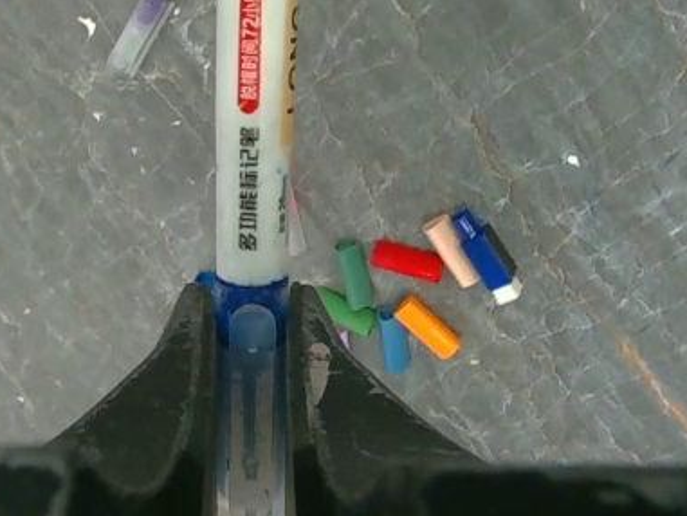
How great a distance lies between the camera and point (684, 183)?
0.966ft

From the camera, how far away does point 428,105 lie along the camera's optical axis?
316 mm

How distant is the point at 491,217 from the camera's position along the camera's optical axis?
32.9 centimetres

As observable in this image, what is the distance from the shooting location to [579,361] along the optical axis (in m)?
0.34

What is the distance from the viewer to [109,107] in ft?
1.23

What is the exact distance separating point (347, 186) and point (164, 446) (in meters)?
0.28

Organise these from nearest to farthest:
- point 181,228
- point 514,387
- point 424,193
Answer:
point 424,193 < point 514,387 < point 181,228

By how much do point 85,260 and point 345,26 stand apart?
211mm

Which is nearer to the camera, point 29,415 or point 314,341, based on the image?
point 314,341

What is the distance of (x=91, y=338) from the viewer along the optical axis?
458mm

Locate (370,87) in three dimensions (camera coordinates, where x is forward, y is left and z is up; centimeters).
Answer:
(32.1, -1.1, 7.0)

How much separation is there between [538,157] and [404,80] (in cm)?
6.0

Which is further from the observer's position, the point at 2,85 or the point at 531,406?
the point at 2,85

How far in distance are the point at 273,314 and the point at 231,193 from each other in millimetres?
22

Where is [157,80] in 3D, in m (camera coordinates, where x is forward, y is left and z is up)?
(0.357, 0.088, 0.084)

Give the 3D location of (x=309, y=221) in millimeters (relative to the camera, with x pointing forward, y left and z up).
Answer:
(362, 17, 17)

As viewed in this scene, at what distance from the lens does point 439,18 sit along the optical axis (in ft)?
0.98

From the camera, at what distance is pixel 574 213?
0.32 metres

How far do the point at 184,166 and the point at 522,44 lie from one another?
17.0 centimetres

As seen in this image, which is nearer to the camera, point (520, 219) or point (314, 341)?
point (314, 341)

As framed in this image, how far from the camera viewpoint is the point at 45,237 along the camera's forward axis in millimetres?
434

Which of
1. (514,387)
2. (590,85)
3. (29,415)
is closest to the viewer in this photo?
(590,85)

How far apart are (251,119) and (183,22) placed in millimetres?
254
